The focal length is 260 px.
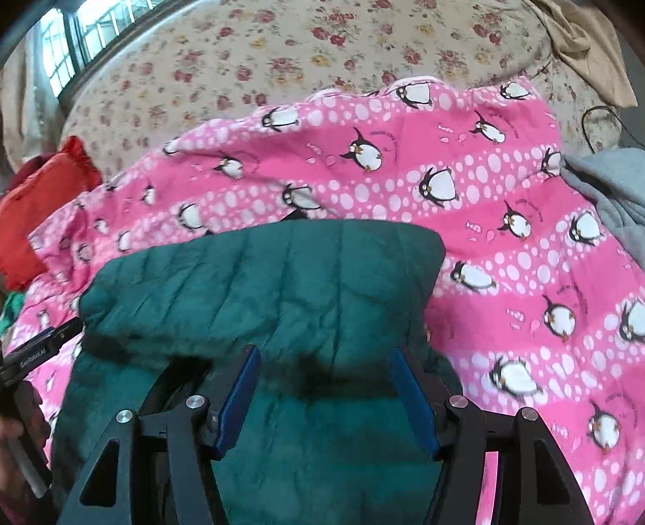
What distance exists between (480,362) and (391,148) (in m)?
0.265

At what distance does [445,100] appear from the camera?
27.6 centimetres

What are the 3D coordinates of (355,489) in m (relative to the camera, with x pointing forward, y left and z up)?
(0.106, -0.020, -0.131)

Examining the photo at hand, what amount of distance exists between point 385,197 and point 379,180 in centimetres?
2.3

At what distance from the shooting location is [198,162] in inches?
13.87

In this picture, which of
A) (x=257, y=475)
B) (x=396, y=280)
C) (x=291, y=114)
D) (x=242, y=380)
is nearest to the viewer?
(x=242, y=380)

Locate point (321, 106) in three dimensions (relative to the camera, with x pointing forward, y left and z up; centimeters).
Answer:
(28.8, 0.1, 19.9)

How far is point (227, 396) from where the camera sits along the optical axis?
0.243ft

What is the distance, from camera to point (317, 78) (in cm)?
31.1

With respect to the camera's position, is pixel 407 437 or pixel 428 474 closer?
pixel 428 474

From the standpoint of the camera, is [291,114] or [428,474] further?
[291,114]

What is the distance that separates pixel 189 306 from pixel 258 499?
0.509ft

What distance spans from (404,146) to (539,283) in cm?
24.0

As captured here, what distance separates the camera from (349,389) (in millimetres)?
159

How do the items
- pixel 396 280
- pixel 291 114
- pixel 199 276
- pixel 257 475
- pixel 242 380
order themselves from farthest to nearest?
pixel 291 114 → pixel 199 276 → pixel 396 280 → pixel 257 475 → pixel 242 380

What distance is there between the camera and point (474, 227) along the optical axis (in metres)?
0.295

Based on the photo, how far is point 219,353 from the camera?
183 mm

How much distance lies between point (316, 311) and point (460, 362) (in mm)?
133

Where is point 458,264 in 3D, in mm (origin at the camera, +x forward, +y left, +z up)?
(283, -164, 0)

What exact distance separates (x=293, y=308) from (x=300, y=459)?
0.106 m

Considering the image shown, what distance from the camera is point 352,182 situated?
0.326 metres

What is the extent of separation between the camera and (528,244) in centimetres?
25.8

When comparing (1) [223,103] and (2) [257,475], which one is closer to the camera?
(2) [257,475]
